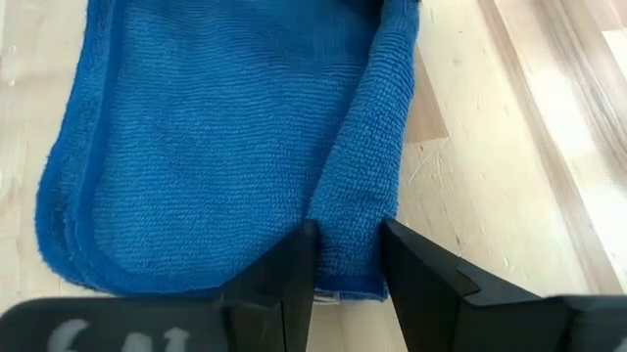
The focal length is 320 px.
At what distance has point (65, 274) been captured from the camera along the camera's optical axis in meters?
0.104

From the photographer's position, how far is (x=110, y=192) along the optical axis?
4.33 inches

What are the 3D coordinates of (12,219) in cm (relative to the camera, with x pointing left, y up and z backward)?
(11.4, -1.5, -11.8)

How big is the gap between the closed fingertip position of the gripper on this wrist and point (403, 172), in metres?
0.035

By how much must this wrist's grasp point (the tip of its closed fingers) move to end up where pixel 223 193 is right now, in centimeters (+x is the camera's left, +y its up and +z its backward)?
(4.2, 1.4, -0.1)

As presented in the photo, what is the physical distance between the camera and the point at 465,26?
0.470 ft

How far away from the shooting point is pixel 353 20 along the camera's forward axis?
13.2 centimetres

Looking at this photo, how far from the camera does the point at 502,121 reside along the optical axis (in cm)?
13.0

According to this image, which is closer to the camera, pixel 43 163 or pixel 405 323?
pixel 405 323

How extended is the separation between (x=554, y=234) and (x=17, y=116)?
0.217m

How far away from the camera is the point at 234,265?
0.105 m

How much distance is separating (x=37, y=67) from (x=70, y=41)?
0.058 feet

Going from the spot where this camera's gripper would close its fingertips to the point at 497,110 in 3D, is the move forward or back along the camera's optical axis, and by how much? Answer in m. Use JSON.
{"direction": "forward", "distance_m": 0.022}

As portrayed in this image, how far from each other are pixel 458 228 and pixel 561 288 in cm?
4.0

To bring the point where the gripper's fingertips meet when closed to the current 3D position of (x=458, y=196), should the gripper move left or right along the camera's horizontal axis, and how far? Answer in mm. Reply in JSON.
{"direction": "right", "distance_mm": 44}

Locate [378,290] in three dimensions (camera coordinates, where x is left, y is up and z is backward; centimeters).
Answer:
(-2.0, -3.6, -10.2)

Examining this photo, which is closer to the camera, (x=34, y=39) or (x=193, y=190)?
(x=193, y=190)

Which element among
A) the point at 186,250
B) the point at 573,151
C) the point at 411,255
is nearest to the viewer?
the point at 411,255

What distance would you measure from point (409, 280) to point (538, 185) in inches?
3.13

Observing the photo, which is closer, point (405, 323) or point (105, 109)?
point (405, 323)

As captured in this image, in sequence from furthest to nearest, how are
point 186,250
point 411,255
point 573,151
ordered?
1. point 573,151
2. point 186,250
3. point 411,255

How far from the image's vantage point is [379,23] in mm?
131

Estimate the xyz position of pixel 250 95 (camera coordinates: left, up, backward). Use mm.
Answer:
(25, 32, -122)

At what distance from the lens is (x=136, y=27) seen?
130mm

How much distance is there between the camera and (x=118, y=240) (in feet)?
0.348

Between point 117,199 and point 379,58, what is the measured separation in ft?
0.350

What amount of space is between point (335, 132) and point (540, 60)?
3.95 inches
